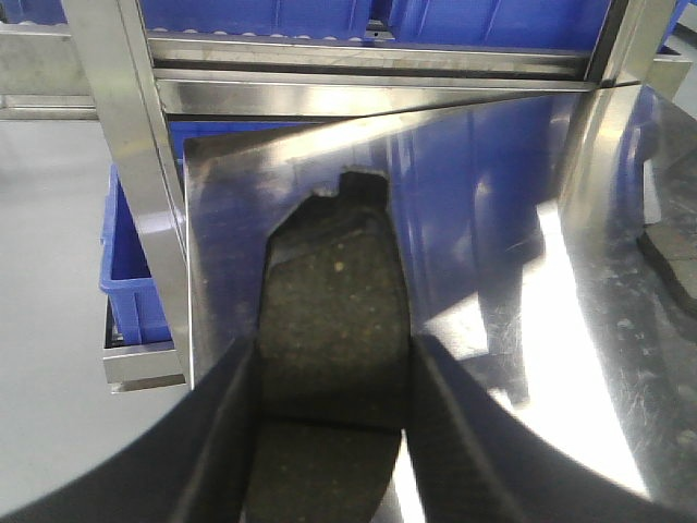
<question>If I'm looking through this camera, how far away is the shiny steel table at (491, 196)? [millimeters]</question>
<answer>544 millimeters</answer>
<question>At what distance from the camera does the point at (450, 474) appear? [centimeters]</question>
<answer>8.8 centimeters</answer>
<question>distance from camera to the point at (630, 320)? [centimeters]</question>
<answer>42.5 centimeters</answer>
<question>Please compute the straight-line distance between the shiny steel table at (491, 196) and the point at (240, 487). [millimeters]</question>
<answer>488 millimeters</answer>
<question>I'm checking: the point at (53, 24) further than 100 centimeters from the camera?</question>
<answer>No</answer>
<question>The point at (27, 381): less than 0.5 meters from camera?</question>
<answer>No</answer>
